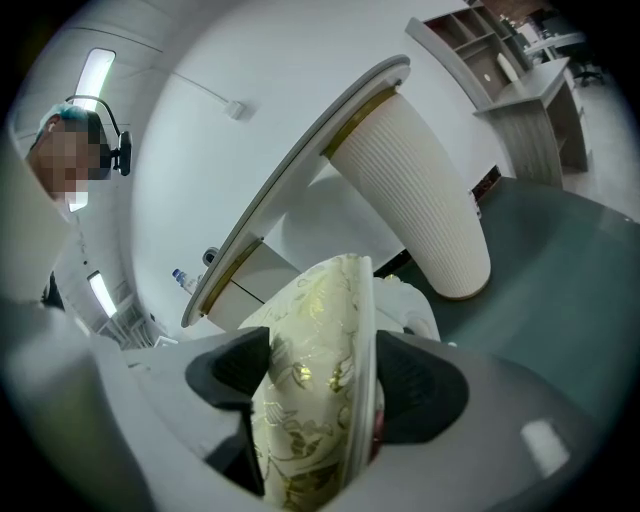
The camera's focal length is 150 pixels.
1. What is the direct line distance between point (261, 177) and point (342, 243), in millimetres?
about 574 mm
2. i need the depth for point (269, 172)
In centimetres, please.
about 70.4 cm
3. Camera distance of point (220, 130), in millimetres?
about 614 mm
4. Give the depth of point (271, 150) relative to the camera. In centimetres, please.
about 61.6 cm
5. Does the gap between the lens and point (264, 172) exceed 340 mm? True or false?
true
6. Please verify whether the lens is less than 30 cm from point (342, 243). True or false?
false
